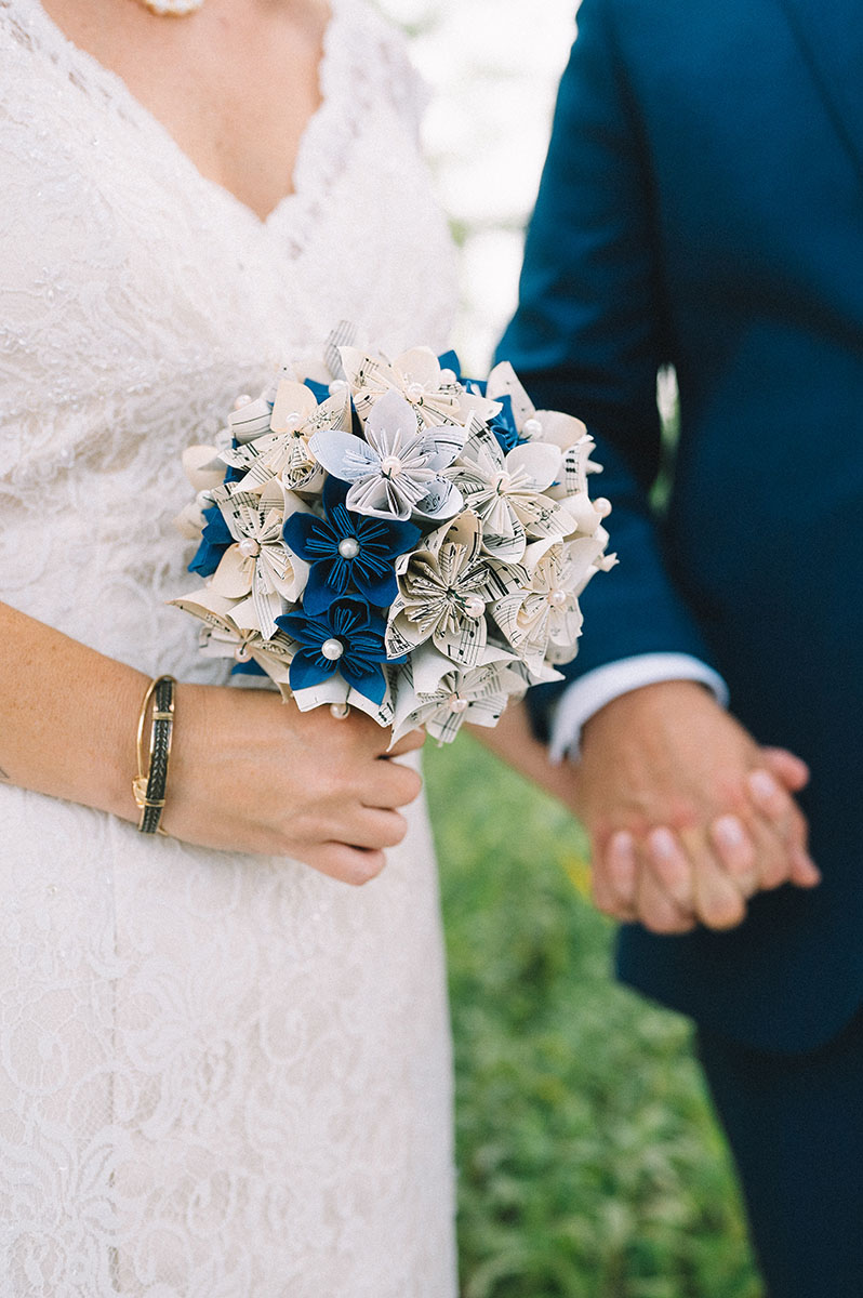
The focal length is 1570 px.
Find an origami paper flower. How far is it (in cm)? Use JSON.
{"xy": [411, 384], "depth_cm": 72.7}
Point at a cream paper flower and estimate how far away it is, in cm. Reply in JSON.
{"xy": [394, 463], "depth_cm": 68.8}
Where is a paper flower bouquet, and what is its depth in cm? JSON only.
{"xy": [395, 538], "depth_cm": 70.3}
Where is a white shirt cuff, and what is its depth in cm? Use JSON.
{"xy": [618, 686], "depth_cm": 95.9}
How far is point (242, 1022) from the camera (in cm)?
81.0
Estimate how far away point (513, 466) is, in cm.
73.6
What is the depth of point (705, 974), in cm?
100.9
